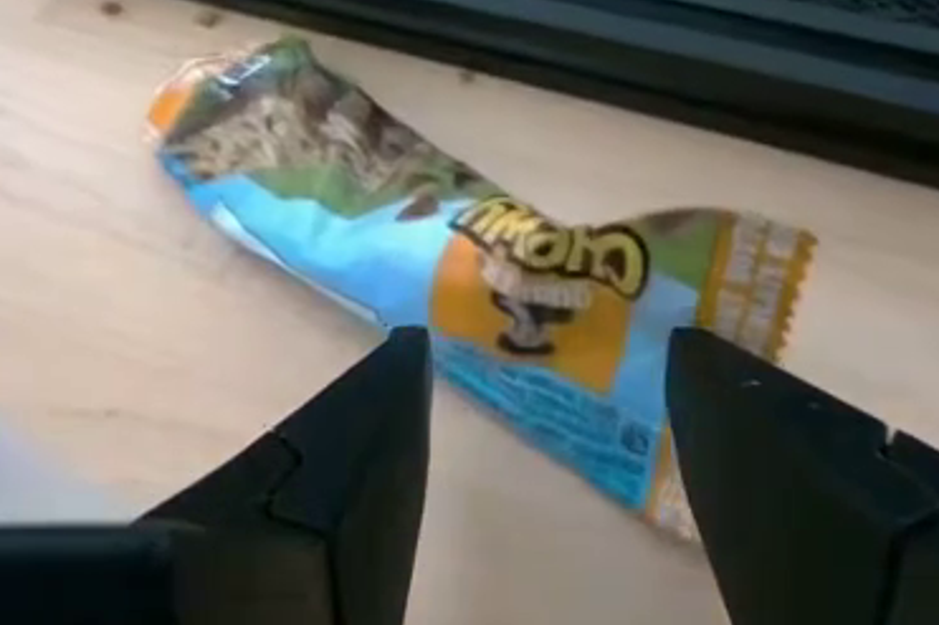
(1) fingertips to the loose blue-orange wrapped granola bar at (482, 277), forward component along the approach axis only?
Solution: 15 millimetres
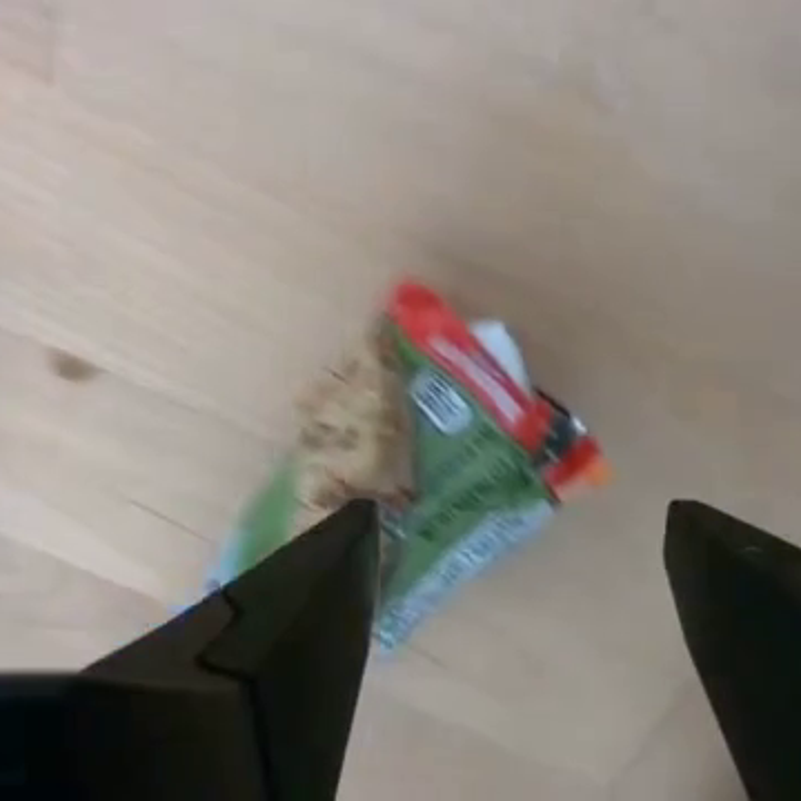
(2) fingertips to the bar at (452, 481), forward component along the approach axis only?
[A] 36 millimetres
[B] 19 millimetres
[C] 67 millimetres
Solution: [B]
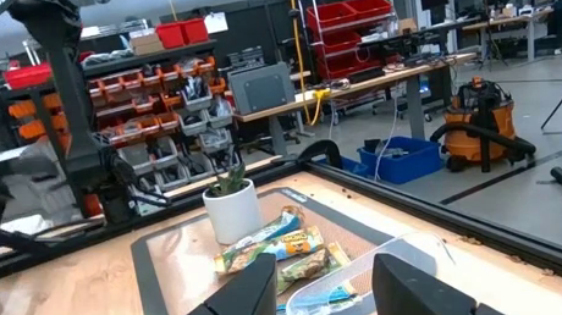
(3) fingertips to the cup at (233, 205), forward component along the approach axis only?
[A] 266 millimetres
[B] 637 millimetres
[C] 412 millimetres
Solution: [C]
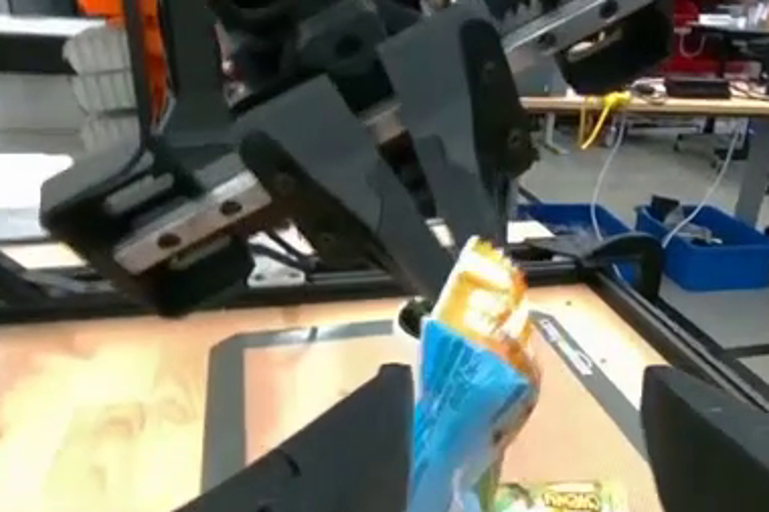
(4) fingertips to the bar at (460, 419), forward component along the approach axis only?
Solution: 9 millimetres
